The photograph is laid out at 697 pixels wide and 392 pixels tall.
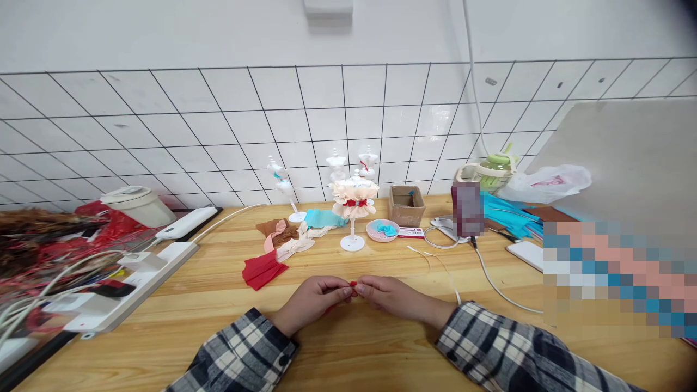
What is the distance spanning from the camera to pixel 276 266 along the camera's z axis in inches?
14.57

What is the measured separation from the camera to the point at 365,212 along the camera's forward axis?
0.34m

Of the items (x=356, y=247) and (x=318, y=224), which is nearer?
(x=356, y=247)

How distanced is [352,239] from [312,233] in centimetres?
11.5

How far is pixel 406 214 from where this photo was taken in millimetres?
456

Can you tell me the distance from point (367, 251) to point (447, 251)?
194 millimetres

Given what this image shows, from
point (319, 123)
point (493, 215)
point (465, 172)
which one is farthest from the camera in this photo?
point (465, 172)

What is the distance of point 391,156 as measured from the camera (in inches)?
25.83

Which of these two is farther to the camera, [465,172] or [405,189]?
[465,172]

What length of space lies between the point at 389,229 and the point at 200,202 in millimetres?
676

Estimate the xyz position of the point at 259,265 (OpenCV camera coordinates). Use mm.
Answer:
(-205, 190, 365)

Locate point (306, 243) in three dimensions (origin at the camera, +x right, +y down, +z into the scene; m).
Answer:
(-0.122, 0.150, 0.432)

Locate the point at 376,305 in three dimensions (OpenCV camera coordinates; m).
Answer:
(0.034, 0.225, 0.268)

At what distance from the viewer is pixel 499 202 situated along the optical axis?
20.94 inches

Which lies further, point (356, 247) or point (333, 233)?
point (333, 233)

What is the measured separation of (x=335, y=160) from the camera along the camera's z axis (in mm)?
471

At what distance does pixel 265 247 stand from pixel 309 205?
250 mm

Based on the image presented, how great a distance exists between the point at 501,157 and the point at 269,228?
2.345 feet

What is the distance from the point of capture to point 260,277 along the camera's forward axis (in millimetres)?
353

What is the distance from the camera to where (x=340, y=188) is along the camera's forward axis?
0.976 feet

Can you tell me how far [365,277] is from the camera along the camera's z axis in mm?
302

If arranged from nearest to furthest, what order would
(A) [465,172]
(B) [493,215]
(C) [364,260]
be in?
(C) [364,260] → (B) [493,215] → (A) [465,172]

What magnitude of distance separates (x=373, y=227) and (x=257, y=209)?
432mm
